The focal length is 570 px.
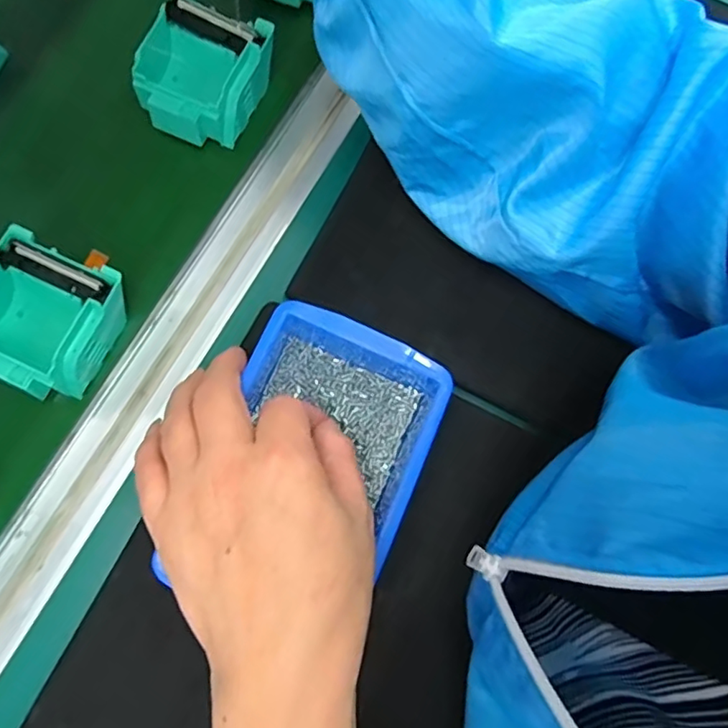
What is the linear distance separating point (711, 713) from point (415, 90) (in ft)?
0.852

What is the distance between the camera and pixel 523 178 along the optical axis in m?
0.287

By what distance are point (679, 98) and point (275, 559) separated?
0.277 metres

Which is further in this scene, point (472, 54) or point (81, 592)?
point (81, 592)

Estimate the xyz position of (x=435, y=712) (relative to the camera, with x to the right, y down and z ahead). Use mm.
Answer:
(39, 193, 327)

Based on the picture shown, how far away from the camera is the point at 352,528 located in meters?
0.241

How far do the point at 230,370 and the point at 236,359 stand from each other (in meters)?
0.015

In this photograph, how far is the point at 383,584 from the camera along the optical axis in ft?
1.070

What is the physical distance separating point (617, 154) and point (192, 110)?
245mm

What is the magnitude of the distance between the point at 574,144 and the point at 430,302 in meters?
0.120

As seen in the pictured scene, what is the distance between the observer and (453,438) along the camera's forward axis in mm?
337

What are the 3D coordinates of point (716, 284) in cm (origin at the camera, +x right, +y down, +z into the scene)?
(16.1, -3.7, 27.0)

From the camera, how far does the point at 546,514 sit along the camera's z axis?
0.236 meters

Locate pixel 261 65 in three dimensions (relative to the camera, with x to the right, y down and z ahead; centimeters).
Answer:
(-6.6, -19.3, 35.5)

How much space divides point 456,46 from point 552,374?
196 mm

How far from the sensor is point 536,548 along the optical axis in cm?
23.1

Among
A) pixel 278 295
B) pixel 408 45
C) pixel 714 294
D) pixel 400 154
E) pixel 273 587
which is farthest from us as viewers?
pixel 278 295

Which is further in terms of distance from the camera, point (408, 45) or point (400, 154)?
point (400, 154)

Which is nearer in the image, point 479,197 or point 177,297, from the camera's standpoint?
point 479,197

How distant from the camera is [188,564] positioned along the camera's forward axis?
232 mm

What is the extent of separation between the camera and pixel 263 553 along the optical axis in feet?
0.727

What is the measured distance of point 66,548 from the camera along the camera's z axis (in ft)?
1.018

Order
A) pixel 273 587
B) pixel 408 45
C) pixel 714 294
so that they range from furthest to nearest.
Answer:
pixel 714 294 > pixel 408 45 > pixel 273 587
